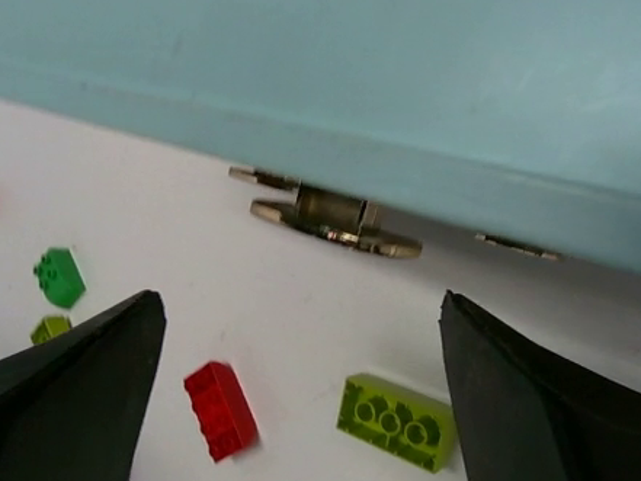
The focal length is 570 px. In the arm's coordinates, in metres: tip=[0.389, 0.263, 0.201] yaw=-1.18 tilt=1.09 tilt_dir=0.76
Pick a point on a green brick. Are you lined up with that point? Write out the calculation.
Green brick: pixel (388, 416)
Going straight down, the gripper lands at: (510, 303)
Error right in the picture ≈ -0.066 m
Error up in the picture ≈ -0.065 m
Picture right, in the arm's axes = (cos(yaw), sin(yaw)) = (cos(-1.18), sin(-1.18)) = (0.381, -0.925)
Picture up, in the arm's axes = (-sin(yaw), cos(yaw)) = (0.925, 0.381)
Move = error right · picture right + error up · picture up = -0.066 · (0.381, -0.925) + (-0.065) · (0.925, 0.381) = (-0.085, 0.036) m
Target = tip + move = (0.389, 0.263) + (-0.085, 0.036) = (0.304, 0.299) m
Length of the move = √((-0.085)² + 0.036²) = 0.092 m
Lined up (within 0.02 m)? 0.092 ≥ 0.02, so no
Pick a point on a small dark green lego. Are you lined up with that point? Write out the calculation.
Small dark green lego: pixel (61, 287)
Going straight down, the gripper lands at: (510, 303)
Error right in the picture ≈ -0.389 m
Error up in the picture ≈ 0.008 m
Picture right, in the arm's axes = (cos(yaw), sin(yaw)) = (cos(-1.18), sin(-1.18)) = (0.381, -0.925)
Picture up, in the arm's axes = (-sin(yaw), cos(yaw)) = (0.925, 0.381)
Move = error right · picture right + error up · picture up = -0.389 · (0.381, -0.925) + 0.008 · (0.925, 0.381) = (-0.141, 0.363) m
Target = tip + move = (0.389, 0.263) + (-0.141, 0.363) = (0.248, 0.626) m
Length of the move = √((-0.141)² + 0.363²) = 0.389 m
Lined up (within 0.02 m)? 0.389 ≥ 0.02, so no
